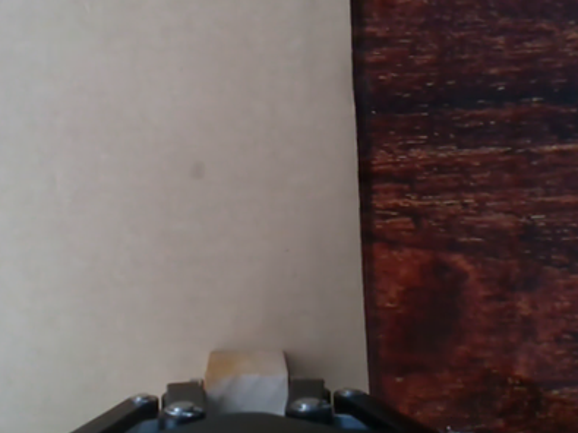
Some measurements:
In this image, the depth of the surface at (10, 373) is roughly 26.6 cm.
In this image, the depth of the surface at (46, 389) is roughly 26.7 cm.
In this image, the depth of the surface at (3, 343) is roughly 26.5 cm.
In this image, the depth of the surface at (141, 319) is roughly 26.7 cm.
